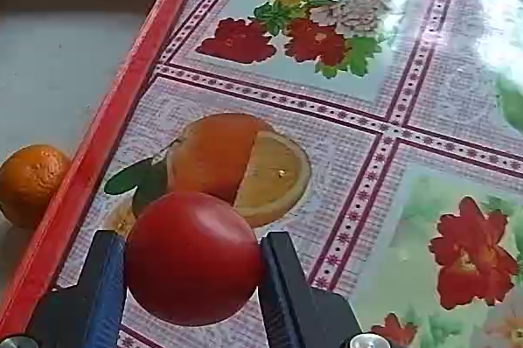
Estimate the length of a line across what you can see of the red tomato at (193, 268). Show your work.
Real size: about 3.1 cm
Edges: (193, 192), (193, 325)
Size in the image = 325 - 192 = 133 px
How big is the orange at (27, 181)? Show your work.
Real size: about 3.5 cm
Edges: (7, 218), (47, 145)
Size in the image = sqrt((47 - 7)^2 + (218 - 145)^2) = 83 px
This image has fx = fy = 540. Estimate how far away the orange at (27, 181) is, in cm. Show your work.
Distance = focal length * real size / size in the image = 540 * 3.5 / 83 = 22.8 cm
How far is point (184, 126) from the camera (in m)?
0.246
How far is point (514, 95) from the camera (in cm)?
20.3
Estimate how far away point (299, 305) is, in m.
0.093
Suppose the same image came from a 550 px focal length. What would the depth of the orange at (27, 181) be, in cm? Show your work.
Distance = focal length * real size / size in the image = 550 * 3.5 / 83 = 23.2 cm
